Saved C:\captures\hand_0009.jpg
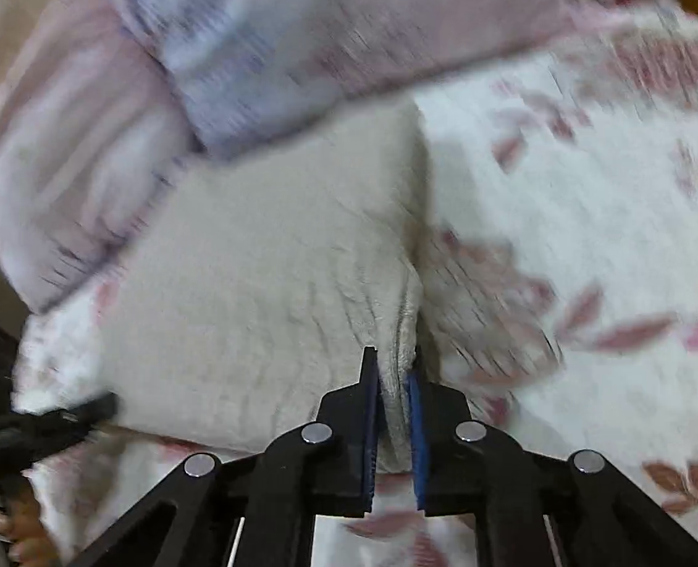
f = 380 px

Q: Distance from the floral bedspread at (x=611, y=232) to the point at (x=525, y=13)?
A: 23.5 cm
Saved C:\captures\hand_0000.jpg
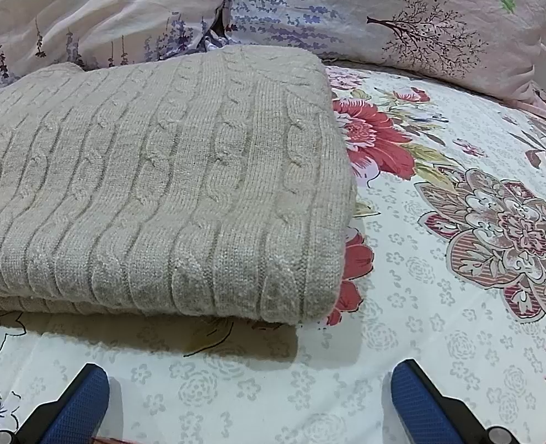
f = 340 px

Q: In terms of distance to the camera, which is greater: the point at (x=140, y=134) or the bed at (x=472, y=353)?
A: the point at (x=140, y=134)
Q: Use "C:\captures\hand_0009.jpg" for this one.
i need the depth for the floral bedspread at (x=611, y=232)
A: 15.5 cm
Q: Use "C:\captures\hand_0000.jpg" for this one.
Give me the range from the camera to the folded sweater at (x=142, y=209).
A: 11.4 cm
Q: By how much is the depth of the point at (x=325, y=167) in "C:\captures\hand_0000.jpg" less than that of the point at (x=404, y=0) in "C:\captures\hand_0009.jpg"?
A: 12.0 cm
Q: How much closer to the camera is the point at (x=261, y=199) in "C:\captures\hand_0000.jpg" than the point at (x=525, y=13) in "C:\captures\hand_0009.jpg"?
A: 13.2 cm
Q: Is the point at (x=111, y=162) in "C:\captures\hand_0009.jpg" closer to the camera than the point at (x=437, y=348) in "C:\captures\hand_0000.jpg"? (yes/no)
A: no
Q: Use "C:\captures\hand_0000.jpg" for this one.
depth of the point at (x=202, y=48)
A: 31.8 cm
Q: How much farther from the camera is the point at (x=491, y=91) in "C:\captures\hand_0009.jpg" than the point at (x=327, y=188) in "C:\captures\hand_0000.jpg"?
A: 14.9 cm
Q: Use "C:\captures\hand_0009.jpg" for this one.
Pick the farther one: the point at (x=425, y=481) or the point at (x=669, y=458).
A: the point at (x=669, y=458)
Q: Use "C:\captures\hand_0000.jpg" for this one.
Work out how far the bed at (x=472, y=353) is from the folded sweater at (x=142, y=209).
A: 13.5 cm
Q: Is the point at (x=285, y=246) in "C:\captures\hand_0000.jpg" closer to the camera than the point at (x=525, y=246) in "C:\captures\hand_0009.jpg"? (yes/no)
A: yes
